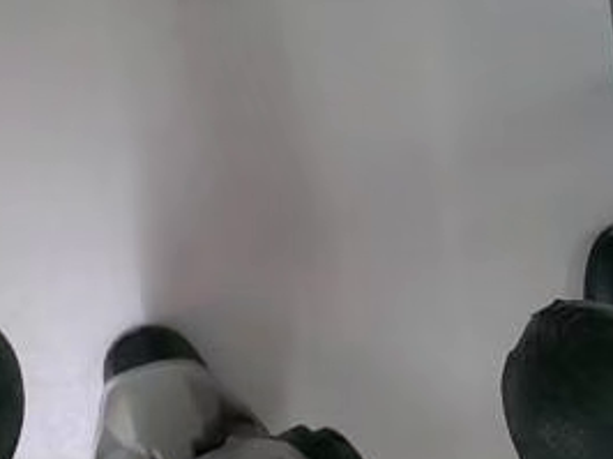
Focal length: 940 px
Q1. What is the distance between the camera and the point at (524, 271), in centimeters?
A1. I'd say 65.7 cm.

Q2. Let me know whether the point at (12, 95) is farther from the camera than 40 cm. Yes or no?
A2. Yes.

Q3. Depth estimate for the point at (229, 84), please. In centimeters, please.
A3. The depth is 62.9 cm.

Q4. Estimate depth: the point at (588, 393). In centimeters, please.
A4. Estimated at 8.9 cm.

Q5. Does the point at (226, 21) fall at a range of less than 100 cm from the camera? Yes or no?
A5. Yes.

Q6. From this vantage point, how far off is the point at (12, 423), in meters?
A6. The camera is 0.096 m from the point at (12, 423).

